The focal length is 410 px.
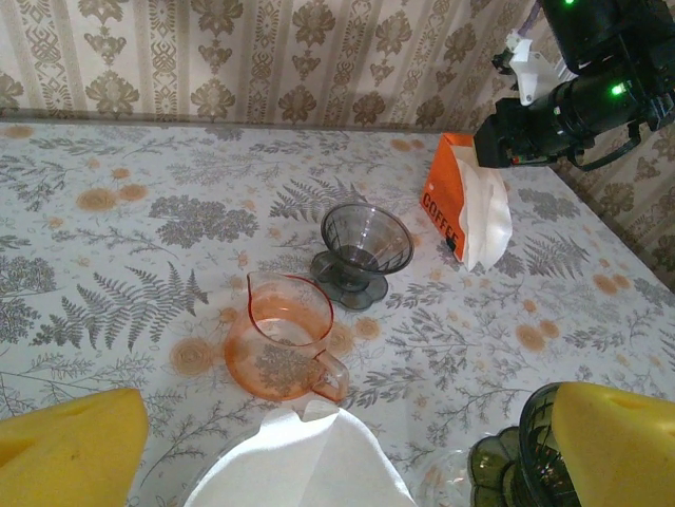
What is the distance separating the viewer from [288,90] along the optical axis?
2.246 ft

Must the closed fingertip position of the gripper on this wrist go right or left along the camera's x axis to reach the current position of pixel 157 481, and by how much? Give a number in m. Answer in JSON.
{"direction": "left", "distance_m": 0.146}

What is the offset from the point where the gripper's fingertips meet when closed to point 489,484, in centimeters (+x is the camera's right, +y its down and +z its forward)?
(9.8, 12.0, 18.0)

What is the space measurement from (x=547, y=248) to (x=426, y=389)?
36.9 centimetres

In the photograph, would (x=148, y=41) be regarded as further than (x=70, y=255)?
Yes

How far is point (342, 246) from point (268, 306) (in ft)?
0.344

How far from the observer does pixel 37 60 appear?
0.528 m

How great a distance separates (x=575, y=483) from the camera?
87 millimetres

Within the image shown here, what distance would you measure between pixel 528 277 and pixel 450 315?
172 millimetres

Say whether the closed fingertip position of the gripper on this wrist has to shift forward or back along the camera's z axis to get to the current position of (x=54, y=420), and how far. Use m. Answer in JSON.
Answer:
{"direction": "back", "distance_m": 0.019}

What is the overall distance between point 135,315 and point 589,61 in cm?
47.6

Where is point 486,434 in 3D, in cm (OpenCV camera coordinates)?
(15.0, 18.6, 42.0)

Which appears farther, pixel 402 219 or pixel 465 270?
pixel 402 219

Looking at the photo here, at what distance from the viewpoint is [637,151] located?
76.2cm

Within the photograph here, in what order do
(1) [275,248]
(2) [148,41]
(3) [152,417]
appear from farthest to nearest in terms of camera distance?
(2) [148,41]
(1) [275,248]
(3) [152,417]

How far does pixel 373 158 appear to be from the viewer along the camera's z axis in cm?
70.2

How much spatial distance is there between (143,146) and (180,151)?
0.160 feet

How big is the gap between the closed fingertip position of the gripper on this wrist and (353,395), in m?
0.335

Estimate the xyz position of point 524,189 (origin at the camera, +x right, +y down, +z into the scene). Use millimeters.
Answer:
(346, -121, 770)

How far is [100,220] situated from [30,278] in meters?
0.097

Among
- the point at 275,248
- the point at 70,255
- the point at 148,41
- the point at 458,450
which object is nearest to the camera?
the point at 458,450

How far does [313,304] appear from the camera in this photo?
403 millimetres

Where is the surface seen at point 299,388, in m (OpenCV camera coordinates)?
(-0.041, 0.129, 0.397)

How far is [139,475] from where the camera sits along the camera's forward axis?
0.319 metres

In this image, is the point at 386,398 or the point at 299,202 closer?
the point at 386,398

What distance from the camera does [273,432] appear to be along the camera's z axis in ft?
0.596

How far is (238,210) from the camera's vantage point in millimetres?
537
